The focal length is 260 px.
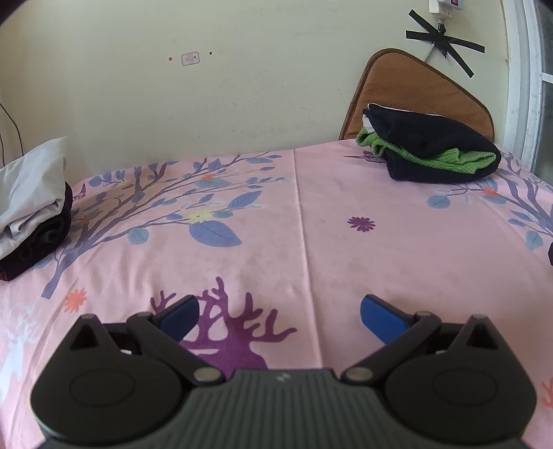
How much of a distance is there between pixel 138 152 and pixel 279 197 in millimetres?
363

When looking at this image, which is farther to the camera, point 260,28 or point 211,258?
point 260,28

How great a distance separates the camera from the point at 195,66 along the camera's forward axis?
0.377 meters

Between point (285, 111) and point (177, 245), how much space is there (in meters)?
0.334

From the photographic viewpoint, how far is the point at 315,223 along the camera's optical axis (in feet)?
0.823

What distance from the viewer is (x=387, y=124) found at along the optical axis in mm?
309

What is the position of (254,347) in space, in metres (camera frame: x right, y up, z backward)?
(-0.017, -0.067, -0.146)

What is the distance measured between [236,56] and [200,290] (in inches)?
16.19

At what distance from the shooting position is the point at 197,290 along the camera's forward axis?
0.189 meters

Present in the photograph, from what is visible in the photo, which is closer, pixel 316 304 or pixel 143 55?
pixel 316 304

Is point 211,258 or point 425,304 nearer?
point 425,304

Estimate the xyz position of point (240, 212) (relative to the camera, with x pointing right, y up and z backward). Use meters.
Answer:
(-0.047, 0.028, -0.283)

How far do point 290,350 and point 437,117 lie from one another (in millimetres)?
376

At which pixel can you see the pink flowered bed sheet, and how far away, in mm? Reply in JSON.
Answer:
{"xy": [276, 241], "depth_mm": 232}

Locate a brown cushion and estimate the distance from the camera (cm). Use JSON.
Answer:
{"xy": [414, 93], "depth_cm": 40.3}

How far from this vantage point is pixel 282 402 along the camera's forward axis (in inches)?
1.91

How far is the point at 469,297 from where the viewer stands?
0.152 m

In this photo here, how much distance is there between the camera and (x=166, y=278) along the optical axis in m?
0.203

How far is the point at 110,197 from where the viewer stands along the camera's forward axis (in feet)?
1.307
